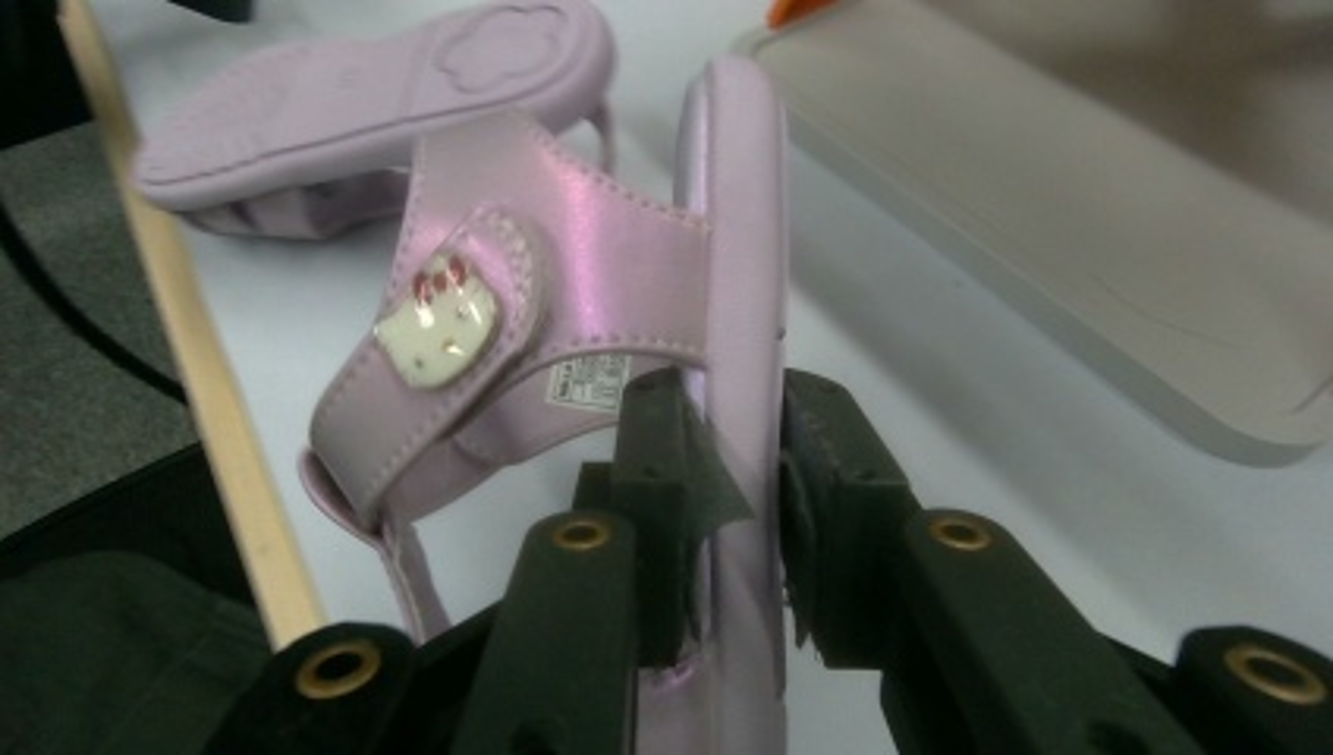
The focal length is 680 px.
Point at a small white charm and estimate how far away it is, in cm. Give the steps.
Pixel: (432, 331)
Edge pixels: (399, 372), (480, 279)
Size in the image = √((480 - 399)² + (372 - 279)²) = 123 px
Real size ≈ 1.8 cm
Distance = focal length × real size / size in the image = 680 × 1.8 / 123 = 10.0 cm
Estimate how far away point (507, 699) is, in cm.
5.0
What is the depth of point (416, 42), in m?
0.20
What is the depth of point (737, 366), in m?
0.10
